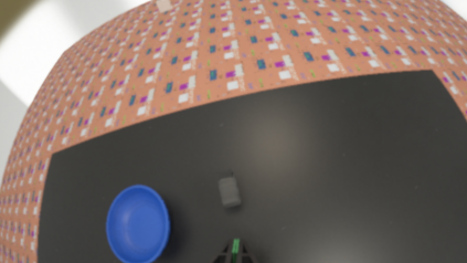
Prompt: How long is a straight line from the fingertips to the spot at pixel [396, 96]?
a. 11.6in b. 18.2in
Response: a.

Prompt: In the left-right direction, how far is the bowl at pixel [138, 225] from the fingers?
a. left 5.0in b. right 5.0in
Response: a.

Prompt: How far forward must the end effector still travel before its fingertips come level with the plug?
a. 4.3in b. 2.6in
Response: b.

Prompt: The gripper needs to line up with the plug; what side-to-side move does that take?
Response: Left 0.5in

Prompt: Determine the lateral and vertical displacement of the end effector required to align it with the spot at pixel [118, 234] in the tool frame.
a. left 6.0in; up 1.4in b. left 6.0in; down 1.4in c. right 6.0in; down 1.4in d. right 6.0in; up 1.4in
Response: b.

